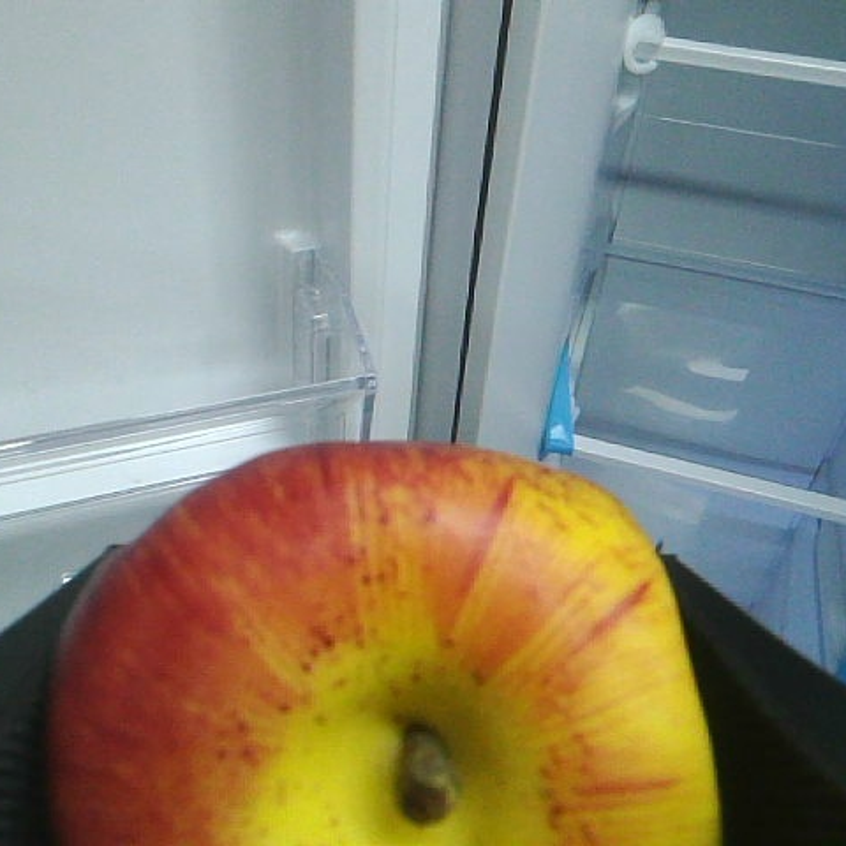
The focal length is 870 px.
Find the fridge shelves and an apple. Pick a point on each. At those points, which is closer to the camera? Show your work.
Fridge shelves: pixel (748, 483), depth ≈ 64.4 cm
Apple: pixel (383, 654), depth ≈ 8.2 cm
Comparison: 8.2 < 64.4
Answer: apple
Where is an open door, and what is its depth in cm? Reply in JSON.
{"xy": [101, 231], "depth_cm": 31.2}
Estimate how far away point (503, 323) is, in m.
0.439
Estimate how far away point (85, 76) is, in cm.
27.9
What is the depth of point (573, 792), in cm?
7.9
